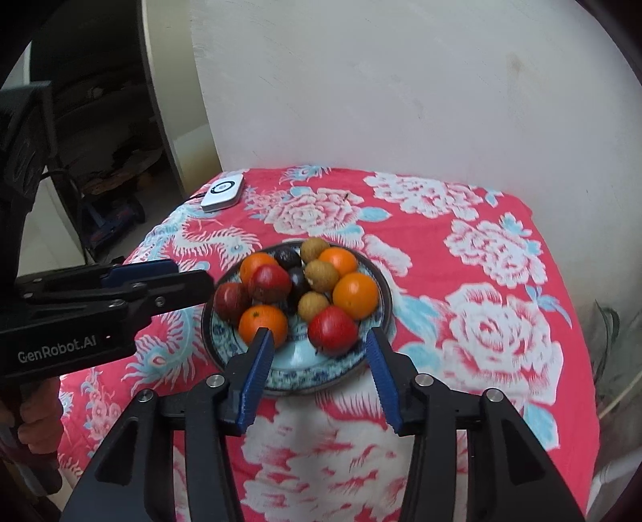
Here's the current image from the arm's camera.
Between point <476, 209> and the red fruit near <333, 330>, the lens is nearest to the red fruit near <333, 330>.
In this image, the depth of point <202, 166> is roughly 133.9 centimeters.
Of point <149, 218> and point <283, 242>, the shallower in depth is point <283, 242>.
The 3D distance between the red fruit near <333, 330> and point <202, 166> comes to 158.1 centimeters.
